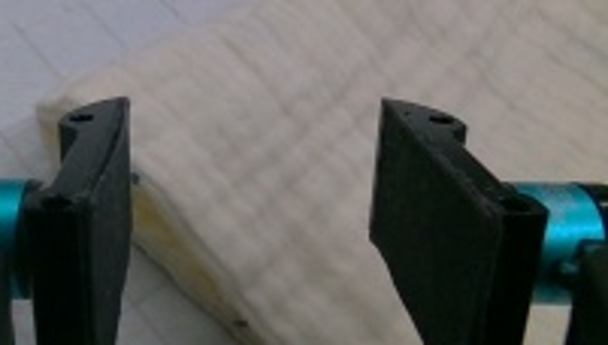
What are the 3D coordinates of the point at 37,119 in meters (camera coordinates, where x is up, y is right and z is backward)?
(0.011, -0.059, -0.138)

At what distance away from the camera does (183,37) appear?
16.8 cm

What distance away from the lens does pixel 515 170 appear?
18.2 centimetres

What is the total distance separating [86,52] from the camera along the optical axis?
155mm

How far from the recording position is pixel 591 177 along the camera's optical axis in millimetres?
190

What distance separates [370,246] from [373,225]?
45 millimetres

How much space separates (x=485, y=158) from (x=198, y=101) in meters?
0.077

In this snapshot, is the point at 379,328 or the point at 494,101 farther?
the point at 494,101

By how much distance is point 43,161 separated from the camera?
0.135 meters

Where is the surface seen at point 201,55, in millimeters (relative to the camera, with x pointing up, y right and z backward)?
(30, -27, -165)

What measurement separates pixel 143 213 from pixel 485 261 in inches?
3.08

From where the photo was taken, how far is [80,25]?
159 millimetres

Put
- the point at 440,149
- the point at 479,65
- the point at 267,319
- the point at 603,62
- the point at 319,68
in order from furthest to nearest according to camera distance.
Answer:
1. the point at 603,62
2. the point at 479,65
3. the point at 319,68
4. the point at 267,319
5. the point at 440,149

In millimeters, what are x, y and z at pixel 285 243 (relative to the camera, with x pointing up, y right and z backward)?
(-15, -4, -144)

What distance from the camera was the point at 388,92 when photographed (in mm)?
183

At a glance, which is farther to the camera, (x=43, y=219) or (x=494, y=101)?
(x=494, y=101)

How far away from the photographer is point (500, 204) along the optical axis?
0.076 m

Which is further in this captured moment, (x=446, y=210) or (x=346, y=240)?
(x=346, y=240)

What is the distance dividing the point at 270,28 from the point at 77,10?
53 millimetres

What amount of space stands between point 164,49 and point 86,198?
3.83 inches

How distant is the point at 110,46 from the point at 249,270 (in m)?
0.067

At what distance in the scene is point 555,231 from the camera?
83 mm

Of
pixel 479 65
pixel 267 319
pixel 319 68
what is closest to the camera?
pixel 267 319
